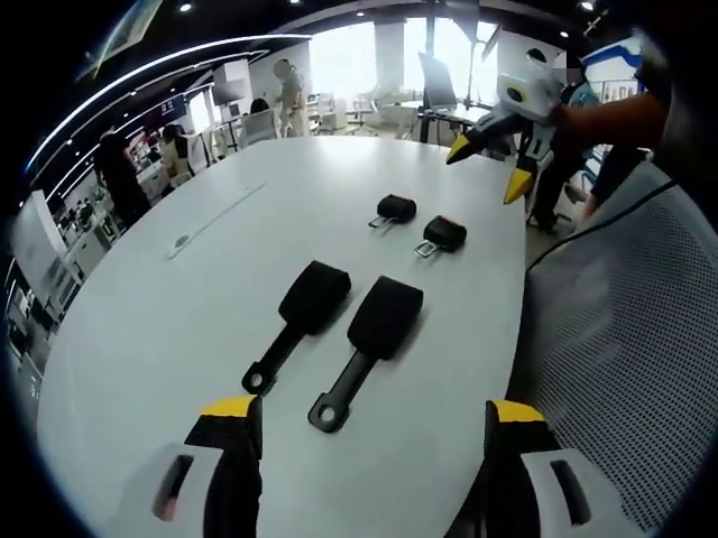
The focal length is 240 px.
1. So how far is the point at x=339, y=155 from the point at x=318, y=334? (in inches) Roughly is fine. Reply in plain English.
The estimated distance from the point at x=318, y=334 to the point at x=339, y=155 is 21 inches.
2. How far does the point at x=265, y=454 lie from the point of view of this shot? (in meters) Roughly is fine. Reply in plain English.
Seen from the camera, the point at x=265, y=454 lies at a depth of 0.15 meters.
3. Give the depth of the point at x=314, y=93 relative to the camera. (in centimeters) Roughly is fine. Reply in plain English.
In camera coordinates, the point at x=314, y=93 has a depth of 285 centimeters.
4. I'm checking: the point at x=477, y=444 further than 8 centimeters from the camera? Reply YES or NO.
YES
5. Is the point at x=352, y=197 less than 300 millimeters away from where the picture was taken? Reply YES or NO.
NO
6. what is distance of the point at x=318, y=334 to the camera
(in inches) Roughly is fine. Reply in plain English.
The estimated depth of the point at x=318, y=334 from the camera is 9 inches.
